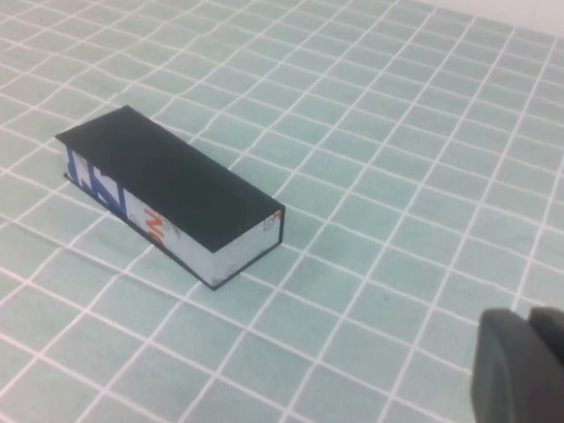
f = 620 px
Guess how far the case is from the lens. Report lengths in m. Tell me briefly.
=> Around 0.428 m.
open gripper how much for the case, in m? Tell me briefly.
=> roughly 0.073 m
